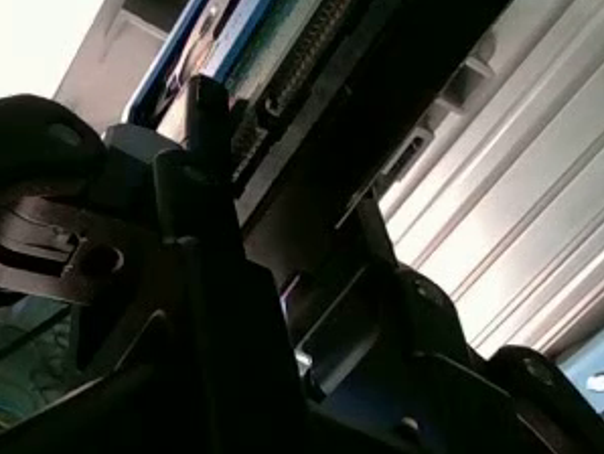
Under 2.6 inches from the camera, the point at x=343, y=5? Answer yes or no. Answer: No
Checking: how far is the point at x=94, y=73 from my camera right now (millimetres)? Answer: Roughly 460 millimetres
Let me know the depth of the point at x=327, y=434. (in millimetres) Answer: Roughly 86 millimetres
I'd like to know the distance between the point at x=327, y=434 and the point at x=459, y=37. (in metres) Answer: Roughly 0.068 metres
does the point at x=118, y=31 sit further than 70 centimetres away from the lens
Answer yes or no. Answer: No
